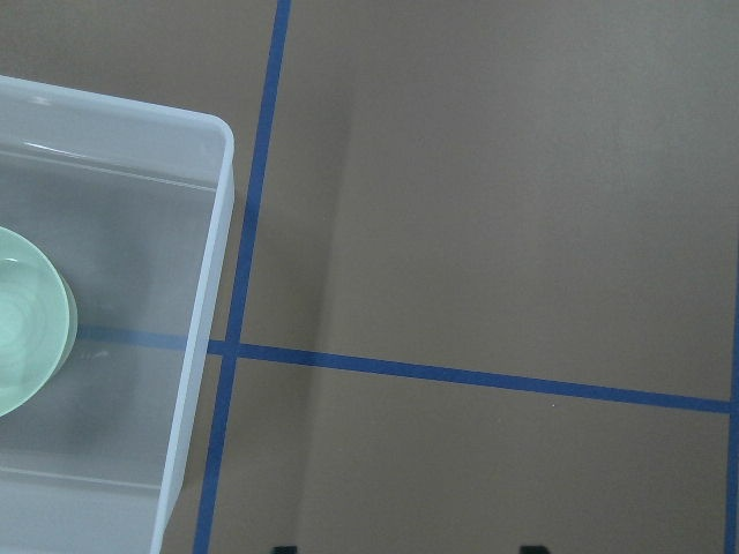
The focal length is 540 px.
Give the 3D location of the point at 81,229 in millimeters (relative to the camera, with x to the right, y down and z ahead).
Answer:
(-198, -35, 368)

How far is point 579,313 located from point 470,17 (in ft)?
0.812

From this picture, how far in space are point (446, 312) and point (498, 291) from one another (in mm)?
44

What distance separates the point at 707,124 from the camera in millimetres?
447

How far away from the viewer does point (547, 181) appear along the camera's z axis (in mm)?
422

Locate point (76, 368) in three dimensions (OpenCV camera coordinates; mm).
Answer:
(-197, 59, 360)

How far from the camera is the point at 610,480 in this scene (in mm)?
407

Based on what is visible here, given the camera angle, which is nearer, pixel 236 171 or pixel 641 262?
pixel 236 171

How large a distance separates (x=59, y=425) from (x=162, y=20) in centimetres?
29.3

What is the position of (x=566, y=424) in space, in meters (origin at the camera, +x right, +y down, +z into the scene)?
(0.148, 0.109, 0.406)

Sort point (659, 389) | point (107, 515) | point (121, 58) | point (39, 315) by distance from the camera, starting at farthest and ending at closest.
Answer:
1. point (659, 389)
2. point (121, 58)
3. point (39, 315)
4. point (107, 515)

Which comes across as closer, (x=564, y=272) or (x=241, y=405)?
(x=241, y=405)

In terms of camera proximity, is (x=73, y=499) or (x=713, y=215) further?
(x=713, y=215)

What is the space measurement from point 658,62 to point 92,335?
1.599 ft

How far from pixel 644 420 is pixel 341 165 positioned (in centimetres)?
30.5

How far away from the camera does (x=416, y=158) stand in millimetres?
408

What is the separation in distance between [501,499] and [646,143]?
0.997 ft

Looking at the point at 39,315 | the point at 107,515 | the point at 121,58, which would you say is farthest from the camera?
the point at 121,58

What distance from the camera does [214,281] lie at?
0.330 m

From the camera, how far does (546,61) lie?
431 mm

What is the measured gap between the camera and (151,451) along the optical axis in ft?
1.187

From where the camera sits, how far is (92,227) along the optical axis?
369 mm

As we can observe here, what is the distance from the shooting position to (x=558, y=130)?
1.400 ft
